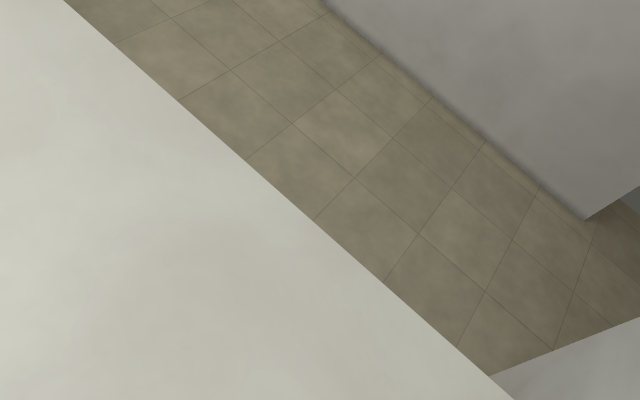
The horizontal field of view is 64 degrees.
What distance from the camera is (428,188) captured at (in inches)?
81.28

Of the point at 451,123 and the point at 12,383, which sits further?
the point at 451,123

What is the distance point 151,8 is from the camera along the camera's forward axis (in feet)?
6.580

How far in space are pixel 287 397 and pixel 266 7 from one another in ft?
6.678

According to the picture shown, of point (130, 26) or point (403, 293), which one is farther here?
point (130, 26)

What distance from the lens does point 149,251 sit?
59.0 centimetres

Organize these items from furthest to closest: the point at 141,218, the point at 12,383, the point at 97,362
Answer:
the point at 141,218, the point at 97,362, the point at 12,383

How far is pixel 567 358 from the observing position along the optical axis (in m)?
1.332

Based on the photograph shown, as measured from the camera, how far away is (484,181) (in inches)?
87.38

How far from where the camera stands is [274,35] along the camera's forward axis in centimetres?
220.0

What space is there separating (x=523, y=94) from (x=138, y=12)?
159.5cm

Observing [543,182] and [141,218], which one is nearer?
[141,218]

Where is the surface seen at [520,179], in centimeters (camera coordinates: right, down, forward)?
(91.0, -9.3, 232.2)

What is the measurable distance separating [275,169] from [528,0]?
116.1 centimetres

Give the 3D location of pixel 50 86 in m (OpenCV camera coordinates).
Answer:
(-0.345, -0.145, 0.655)

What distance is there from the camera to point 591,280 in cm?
214.6

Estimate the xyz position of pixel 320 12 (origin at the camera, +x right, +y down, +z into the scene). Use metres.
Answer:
(0.002, -0.884, 2.413)

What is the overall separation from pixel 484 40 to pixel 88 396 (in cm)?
205.6

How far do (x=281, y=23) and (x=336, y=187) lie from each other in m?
0.857

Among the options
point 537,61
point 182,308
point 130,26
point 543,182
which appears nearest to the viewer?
point 182,308

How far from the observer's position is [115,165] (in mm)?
631

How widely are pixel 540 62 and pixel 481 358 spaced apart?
1.183m

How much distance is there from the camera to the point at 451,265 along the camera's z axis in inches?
74.65
